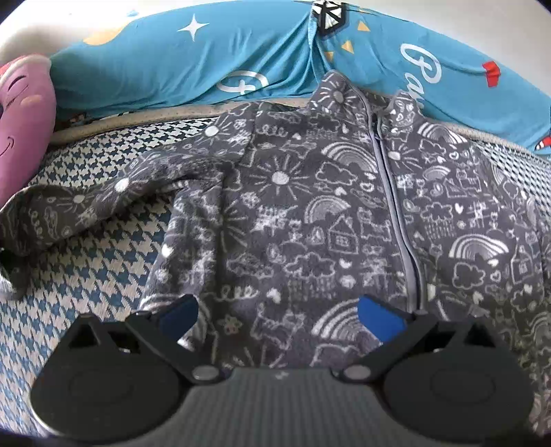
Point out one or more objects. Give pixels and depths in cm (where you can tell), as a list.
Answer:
- purple cushion (20, 120)
- grey doodle-print fleece jacket (310, 213): 21.6 cm
- houndstooth bedcover (103, 261): 19.6 cm
- blue printed bumper (206, 69): 31.1 cm

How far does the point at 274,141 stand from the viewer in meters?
0.259

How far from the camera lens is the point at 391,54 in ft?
0.963

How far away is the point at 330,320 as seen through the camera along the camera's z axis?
0.163 metres

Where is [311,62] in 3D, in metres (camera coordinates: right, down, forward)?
(0.044, -0.249, 0.303)

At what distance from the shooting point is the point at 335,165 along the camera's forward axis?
0.253 metres

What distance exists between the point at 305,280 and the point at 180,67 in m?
0.357

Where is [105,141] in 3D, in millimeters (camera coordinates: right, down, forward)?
(-259, -141, 297)

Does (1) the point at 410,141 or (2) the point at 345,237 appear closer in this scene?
(2) the point at 345,237

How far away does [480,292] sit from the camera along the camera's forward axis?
0.167 m

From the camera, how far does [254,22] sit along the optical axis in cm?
27.3

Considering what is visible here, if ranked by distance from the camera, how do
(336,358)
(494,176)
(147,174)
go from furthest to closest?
(494,176) > (147,174) > (336,358)

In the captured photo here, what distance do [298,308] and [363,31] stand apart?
0.388 m

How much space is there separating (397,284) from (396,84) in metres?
0.327

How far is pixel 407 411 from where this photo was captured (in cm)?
4.3

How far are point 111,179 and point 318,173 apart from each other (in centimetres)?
22.7

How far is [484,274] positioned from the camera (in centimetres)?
17.9

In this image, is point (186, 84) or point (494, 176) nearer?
point (494, 176)
